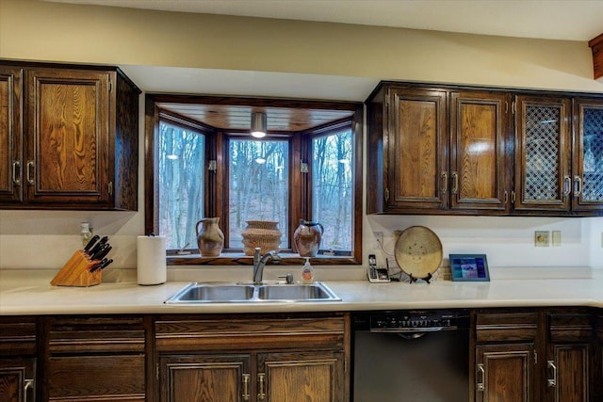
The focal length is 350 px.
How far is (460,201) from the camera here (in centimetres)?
207

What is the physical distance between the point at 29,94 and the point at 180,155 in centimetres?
90

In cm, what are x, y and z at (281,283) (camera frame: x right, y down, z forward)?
(-13, 52, 220)

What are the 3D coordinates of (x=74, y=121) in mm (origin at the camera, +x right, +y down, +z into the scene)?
(-1173, -410, 1828)

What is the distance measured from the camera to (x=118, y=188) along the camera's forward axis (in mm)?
1911

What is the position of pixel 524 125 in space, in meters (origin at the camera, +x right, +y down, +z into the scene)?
(1.33, -0.45, 2.12)

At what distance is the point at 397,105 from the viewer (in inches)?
80.3

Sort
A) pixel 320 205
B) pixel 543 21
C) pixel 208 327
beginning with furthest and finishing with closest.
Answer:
pixel 320 205, pixel 543 21, pixel 208 327

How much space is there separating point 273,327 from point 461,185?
4.37 feet

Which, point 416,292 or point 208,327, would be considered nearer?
point 208,327

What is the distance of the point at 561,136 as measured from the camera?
2139 millimetres

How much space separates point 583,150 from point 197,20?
94.2 inches

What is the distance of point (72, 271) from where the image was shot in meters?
2.03

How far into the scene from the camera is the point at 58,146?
182 cm

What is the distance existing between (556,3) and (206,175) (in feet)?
7.51

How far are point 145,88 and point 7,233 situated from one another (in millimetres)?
1205

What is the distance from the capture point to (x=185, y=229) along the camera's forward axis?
2.49 meters

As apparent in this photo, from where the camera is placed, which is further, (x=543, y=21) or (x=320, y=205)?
(x=320, y=205)

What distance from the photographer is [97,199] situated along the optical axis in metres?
1.85

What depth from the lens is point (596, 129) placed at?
2.18 m

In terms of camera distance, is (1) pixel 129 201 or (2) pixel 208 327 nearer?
(2) pixel 208 327

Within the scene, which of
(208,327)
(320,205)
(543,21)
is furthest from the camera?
(320,205)

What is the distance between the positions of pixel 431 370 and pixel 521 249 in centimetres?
122
